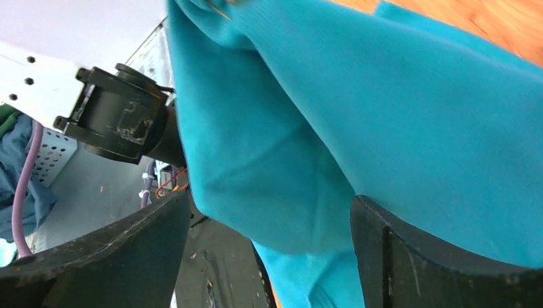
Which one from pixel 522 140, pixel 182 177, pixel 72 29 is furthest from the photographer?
pixel 72 29

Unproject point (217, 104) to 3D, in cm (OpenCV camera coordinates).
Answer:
(-2.3, -2.1, 14.6)

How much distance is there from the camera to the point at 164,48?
0.581m

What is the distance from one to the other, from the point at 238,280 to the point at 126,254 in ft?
0.824

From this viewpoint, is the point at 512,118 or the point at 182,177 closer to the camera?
the point at 512,118

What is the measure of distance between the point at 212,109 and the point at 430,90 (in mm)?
93

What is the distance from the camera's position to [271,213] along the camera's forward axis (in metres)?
0.159

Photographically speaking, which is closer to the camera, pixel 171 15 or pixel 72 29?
pixel 171 15

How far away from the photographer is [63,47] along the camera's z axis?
1.970ft

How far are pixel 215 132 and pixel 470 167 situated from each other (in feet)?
0.380

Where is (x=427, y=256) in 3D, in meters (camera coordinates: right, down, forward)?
(0.036, 0.023, 0.075)

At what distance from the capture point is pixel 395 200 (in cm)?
14.7

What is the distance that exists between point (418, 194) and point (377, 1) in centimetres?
24.6

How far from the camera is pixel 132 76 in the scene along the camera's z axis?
330mm

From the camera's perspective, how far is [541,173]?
0.156 meters

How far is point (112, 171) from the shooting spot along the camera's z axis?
559 millimetres

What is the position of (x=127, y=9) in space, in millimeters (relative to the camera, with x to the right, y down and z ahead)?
(-245, -246, 581)

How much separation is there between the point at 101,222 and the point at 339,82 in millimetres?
504

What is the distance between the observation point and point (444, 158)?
0.147 meters

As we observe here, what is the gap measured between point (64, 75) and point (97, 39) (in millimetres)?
357

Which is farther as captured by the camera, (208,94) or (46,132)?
(46,132)

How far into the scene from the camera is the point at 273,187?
0.512ft

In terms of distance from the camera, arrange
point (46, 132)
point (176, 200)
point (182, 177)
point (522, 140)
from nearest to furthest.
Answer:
1. point (176, 200)
2. point (522, 140)
3. point (182, 177)
4. point (46, 132)
